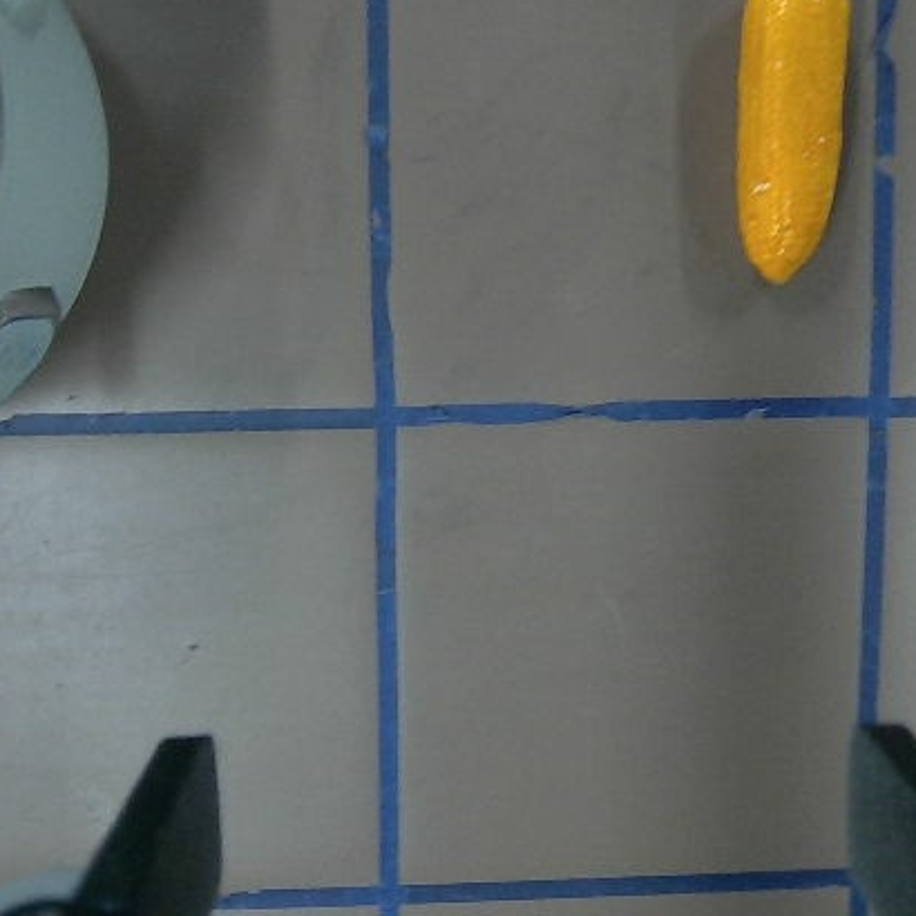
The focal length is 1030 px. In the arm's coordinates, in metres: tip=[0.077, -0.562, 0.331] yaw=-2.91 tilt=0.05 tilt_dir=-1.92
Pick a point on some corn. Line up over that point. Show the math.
Corn: at (798, 5)
Where the gripper would land: (457, 468)
Offset right in the picture ~ 0.147 m
Offset up in the picture ~ 0.203 m
Picture right, in the arm's axes = (cos(yaw), sin(yaw)) = (cos(-2.91), sin(-2.91)) = (-0.973, -0.230)
Picture up, in the arm's axes = (-sin(yaw), cos(yaw)) = (0.230, -0.973)
Move = offset right * picture right + offset up * picture up = 0.147 * (-0.973, -0.230) + 0.203 * (0.230, -0.973) = (-0.096, -0.231) m
New position = tip + move = (0.077, -0.562) + (-0.096, -0.231) = (-0.019, -0.793) m
Length of the move = sqrt((-0.096)**2 + (-0.231)**2) = 0.250 m
Already lined up (within 0.02 m)? 0.250 >= 0.02, so no
